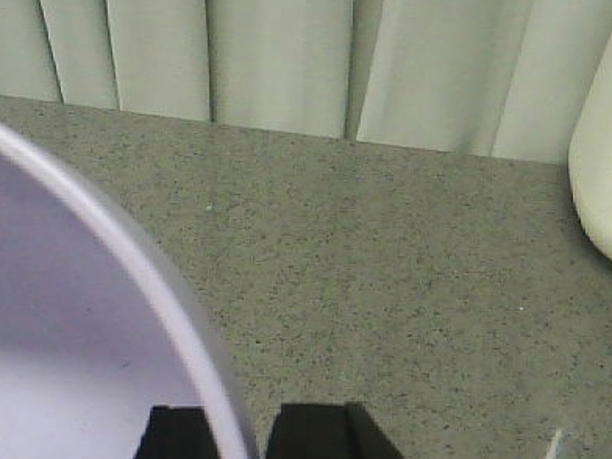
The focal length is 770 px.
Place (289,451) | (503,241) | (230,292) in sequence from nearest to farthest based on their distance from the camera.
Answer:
(289,451), (230,292), (503,241)

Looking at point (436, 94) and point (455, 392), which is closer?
point (455, 392)

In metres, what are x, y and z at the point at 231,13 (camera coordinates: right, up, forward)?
(-0.068, 0.195, 0.702)

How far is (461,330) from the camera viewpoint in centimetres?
54.6

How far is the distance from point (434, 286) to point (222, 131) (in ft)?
0.90

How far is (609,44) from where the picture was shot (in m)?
0.61

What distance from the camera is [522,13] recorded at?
26.28 inches

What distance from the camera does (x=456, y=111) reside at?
712mm

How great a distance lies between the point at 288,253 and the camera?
603mm

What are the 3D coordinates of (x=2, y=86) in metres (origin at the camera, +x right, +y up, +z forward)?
(-0.306, 0.144, 0.769)

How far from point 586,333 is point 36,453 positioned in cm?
47.3

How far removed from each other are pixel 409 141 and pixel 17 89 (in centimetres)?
39.2

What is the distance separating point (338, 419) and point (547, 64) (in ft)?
2.01

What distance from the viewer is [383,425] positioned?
1.568 feet

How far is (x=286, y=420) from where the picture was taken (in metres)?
0.11

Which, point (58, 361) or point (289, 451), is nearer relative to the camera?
point (289, 451)

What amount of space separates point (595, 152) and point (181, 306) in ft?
1.81

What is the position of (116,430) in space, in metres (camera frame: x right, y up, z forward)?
(-0.036, -0.038, 0.144)

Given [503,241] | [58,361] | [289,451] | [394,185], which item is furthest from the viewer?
[394,185]

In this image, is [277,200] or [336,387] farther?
[277,200]

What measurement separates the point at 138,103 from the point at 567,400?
0.48m

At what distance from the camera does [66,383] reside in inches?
5.72

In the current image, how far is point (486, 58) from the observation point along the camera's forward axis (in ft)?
2.25
